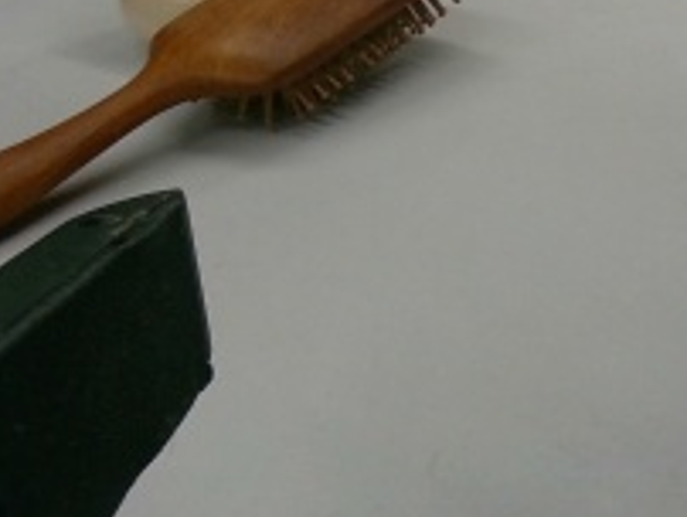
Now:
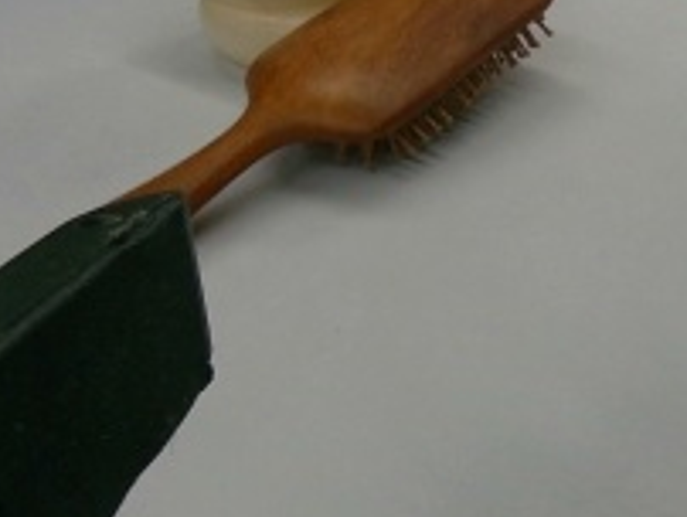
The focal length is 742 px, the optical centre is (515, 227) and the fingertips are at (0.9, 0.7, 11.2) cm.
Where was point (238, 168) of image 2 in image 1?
[130, 123]
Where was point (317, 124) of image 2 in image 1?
[210, 78]
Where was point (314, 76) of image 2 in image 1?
[210, 35]
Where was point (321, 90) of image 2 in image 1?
[215, 46]
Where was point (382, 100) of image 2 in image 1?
[275, 53]
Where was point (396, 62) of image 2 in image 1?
[291, 19]
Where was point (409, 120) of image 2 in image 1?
[306, 74]
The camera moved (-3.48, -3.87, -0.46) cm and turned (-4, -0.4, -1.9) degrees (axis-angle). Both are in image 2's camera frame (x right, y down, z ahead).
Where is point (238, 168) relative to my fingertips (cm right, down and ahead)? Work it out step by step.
In image 1: (130, 123)
Lens distortion: small
Corrected for the turn = (130, 123) rotated by (4, 0.4, 1.9) degrees = (136, 57)
Shift in y = 57 - 168 = -111 px
Pixels from centre = 57 - 227 = -170 px
Depth = (focal length * move down - pixels from centre * move ahead) / shift = (742 * (-3.87) - (-170) * (-0.46)) / (-111) = (-2871.54 - 78.2) / (-111) = -2949.74 / (-111) = 26.6 cm
Right of the camera = (x - centre x) * depth / focal length = (238 - 515) * 26.6 / 742 = -9.9 cm
Down from the camera = (y - centre y) * depth / focal length = (168 - 227) * 26.6 / 742 = -2.1 cm
From the fingertips = (right, down, depth) - fingertips = (-9.9, -2.1, 26.6) - (0.9, 0.7, 11.2) = (-10.8, -2.8, 15.4) cm
Is that point where the fingertips would close? no
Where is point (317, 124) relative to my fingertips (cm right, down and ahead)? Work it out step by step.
In image 1: (210, 78)
Lens distortion: small
Corrected for the turn = (210, 78) rotated by (4, 0.4, 1.9) degrees = (217, 14)
Shift in y = 14 - 124 = -110 px
Pixels from centre = 14 - 227 = -213 px
Depth = (focal length * move down - pixels from centre * move ahead) / shift = (742 * (-3.87) - (-213) * (-0.46)) / (-110) = (-2871.54 - 97.98) / (-110) = -2969.52 / (-110) = 27.0 cm
Right of the camera = (x - centre x) * depth / focal length = (317 - 515) * 27.0 / 742 = -7.2 cm
Down from the camera = (y - centre y) * depth / focal length = (124 - 227) * 27.0 / 742 = -3.7 cm
From the fingertips = (right, down, depth) - fingertips = (-7.2, -3.7, 27.0) - (0.9, 0.7, 11.2) = (-8.1, -4.4, 15.8) cm
Is that point where the fingertips would close? no
